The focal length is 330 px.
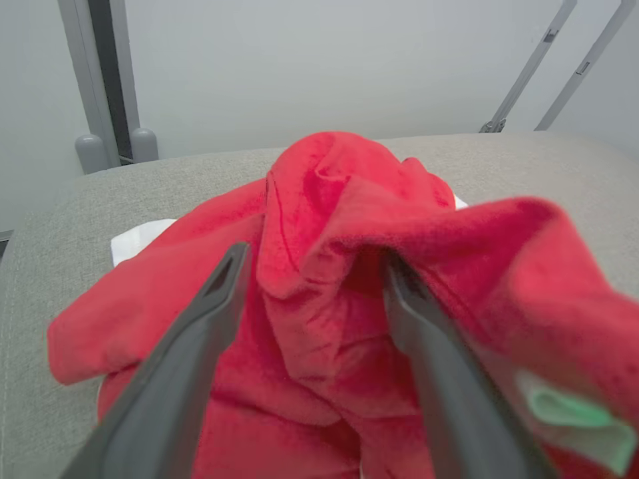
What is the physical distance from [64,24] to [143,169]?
265mm

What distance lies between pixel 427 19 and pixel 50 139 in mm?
721

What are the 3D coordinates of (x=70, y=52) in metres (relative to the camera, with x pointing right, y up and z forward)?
(-0.332, 0.249, 0.414)

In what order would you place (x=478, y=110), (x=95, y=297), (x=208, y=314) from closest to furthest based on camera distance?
(x=208, y=314), (x=95, y=297), (x=478, y=110)

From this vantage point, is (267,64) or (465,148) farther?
(267,64)

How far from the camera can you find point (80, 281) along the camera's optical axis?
211mm

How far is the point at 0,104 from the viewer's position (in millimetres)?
409

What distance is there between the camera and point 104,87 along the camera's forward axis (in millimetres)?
467

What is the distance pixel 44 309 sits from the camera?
198 millimetres

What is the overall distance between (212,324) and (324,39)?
636 millimetres

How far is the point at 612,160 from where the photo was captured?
0.605m

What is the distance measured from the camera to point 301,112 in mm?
676

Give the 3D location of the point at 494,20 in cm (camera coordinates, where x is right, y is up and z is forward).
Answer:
(41.2, 51.7, 74.6)

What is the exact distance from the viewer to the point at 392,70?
712 mm

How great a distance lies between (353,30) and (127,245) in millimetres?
582

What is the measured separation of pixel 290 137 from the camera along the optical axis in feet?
2.310

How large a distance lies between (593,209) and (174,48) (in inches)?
24.81

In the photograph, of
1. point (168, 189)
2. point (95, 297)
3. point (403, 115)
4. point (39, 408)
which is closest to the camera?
point (95, 297)

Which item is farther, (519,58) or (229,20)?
(519,58)

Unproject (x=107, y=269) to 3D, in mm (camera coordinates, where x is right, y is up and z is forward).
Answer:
(-144, -20, 217)

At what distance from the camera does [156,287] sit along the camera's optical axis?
0.426 ft

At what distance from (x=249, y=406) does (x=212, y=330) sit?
0.058m

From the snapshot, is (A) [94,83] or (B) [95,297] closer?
(B) [95,297]
